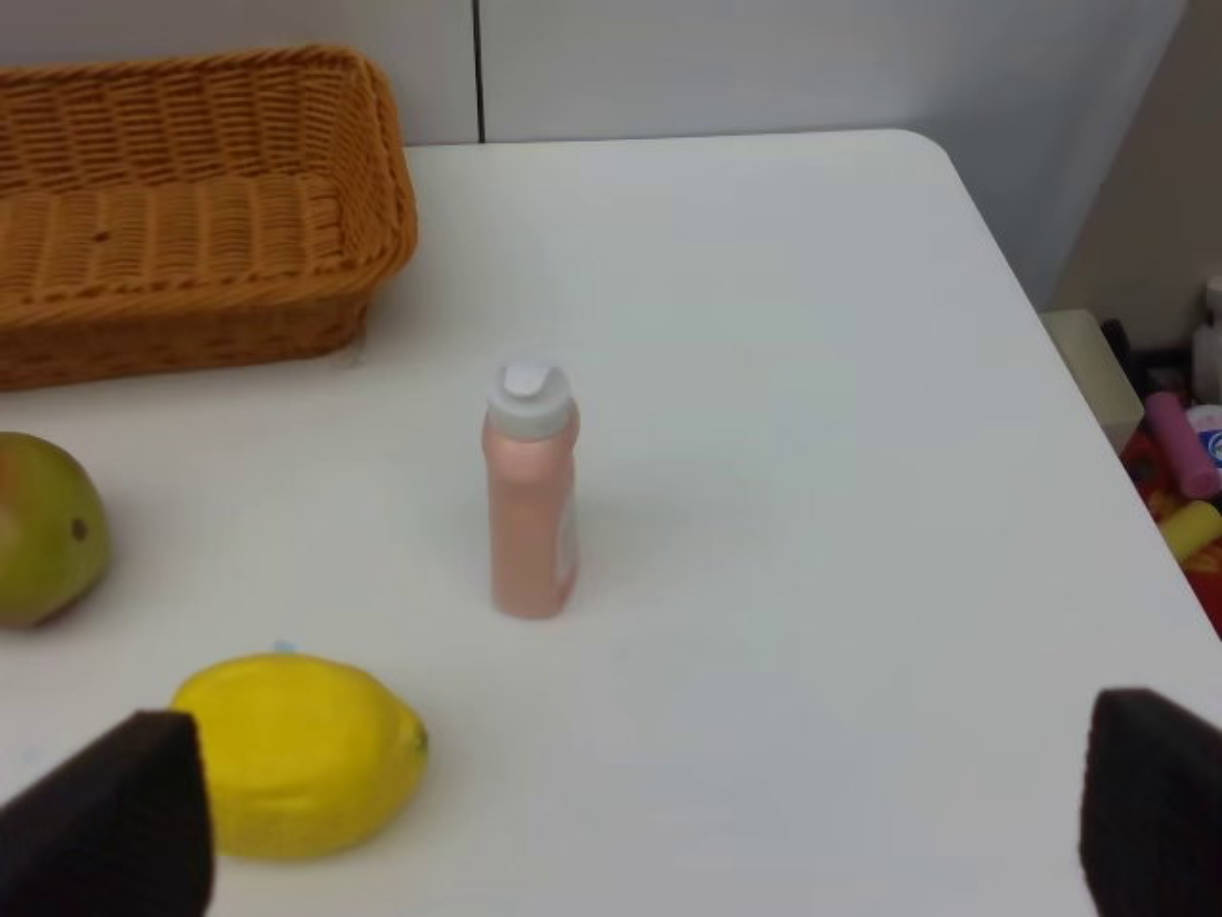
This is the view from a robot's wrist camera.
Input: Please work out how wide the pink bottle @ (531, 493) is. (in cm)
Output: about 3.1 centimetres
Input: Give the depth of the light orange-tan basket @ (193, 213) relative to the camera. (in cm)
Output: about 60.7 centimetres
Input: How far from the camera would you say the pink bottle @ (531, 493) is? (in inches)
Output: about 16.0 inches
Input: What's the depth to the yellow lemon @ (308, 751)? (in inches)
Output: about 13.8 inches
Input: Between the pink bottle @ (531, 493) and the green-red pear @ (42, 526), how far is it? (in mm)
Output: about 172 millimetres
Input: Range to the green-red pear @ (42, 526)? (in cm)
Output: about 41.0 centimetres
